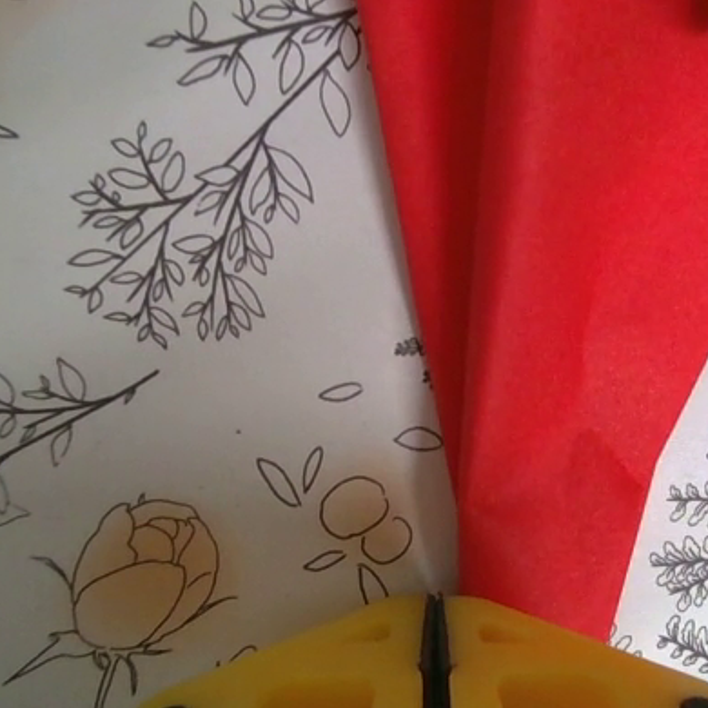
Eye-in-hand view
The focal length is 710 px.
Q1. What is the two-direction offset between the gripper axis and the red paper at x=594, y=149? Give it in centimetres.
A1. right: 2.0, up: 5.8

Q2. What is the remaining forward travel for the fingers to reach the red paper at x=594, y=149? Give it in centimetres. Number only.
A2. 2.4

